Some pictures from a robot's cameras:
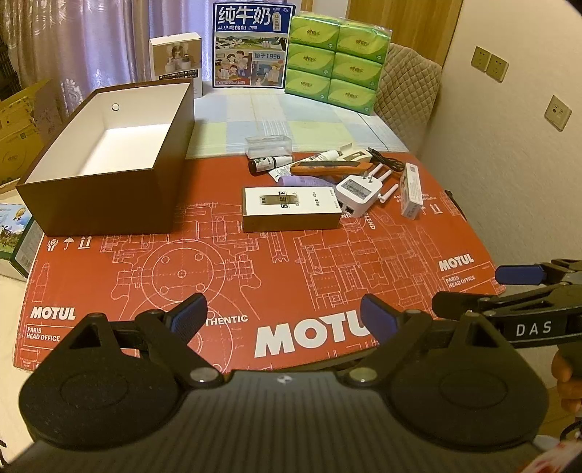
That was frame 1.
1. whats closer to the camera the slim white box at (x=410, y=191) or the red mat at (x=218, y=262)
The red mat.
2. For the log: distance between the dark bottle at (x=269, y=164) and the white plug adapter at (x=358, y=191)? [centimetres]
16.7 centimetres.
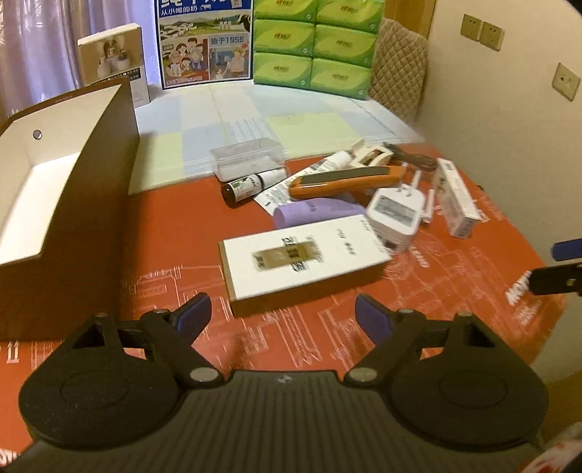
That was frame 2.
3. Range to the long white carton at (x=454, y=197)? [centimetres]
29.9 centimetres.
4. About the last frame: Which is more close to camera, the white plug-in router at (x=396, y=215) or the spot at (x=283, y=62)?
The white plug-in router at (x=396, y=215).
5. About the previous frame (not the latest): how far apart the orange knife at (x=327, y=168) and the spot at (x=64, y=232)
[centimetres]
46.2 centimetres.
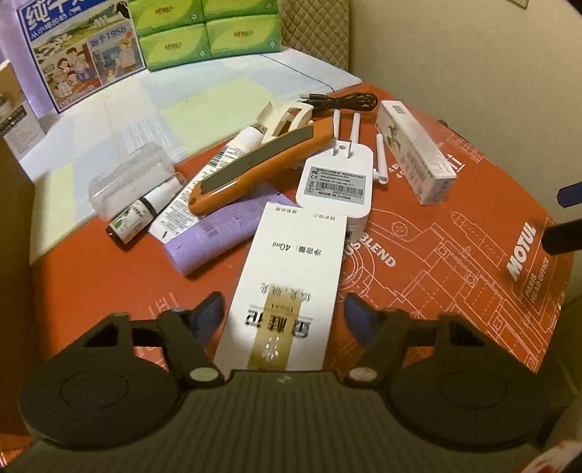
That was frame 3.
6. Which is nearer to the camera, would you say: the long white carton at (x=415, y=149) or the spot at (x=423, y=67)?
The long white carton at (x=415, y=149).
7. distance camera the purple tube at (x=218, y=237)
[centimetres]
19.5 centimetres.
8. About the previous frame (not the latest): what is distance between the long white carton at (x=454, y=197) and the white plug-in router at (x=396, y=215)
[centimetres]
10.8 centimetres.
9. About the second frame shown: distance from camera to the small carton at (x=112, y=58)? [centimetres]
36.8 centimetres.
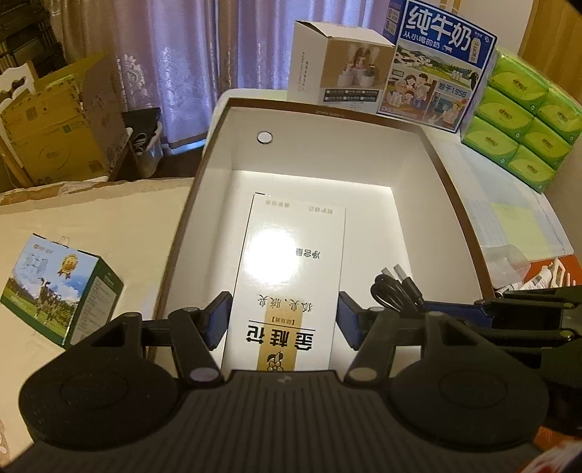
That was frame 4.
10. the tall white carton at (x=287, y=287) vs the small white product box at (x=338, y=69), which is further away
The small white product box.
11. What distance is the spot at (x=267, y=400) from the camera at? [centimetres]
5.1 centimetres.
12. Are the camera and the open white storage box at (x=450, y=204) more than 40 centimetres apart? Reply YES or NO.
NO.
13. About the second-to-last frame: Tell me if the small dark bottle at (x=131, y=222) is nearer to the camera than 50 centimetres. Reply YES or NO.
YES.
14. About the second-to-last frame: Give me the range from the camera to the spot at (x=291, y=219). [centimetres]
18.3 centimetres.
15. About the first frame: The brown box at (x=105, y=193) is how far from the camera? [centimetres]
29.4 centimetres.
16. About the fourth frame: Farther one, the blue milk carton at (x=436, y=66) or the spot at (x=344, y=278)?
The blue milk carton at (x=436, y=66).
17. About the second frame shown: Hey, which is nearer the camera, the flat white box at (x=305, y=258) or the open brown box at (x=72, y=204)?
The open brown box.
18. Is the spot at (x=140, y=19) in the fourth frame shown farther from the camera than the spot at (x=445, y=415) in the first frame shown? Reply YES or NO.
YES.
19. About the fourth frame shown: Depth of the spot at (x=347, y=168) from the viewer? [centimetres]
36.8 centimetres.
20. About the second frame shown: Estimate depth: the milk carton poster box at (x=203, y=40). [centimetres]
48.5 centimetres.
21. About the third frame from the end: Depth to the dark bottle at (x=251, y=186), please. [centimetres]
30.7 centimetres.
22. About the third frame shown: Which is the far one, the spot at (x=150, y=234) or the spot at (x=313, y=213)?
The spot at (x=150, y=234).
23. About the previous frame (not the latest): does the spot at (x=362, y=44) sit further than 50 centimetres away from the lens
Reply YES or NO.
YES.
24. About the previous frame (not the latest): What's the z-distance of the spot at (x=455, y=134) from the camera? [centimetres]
29.9 centimetres.
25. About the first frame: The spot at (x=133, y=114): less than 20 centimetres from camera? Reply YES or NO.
NO.
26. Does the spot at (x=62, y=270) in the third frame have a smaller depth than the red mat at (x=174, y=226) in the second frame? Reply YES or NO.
YES.
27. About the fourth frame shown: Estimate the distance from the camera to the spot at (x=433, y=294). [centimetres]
25.5 centimetres.
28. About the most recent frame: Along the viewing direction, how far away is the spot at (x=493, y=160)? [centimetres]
48.6 centimetres.
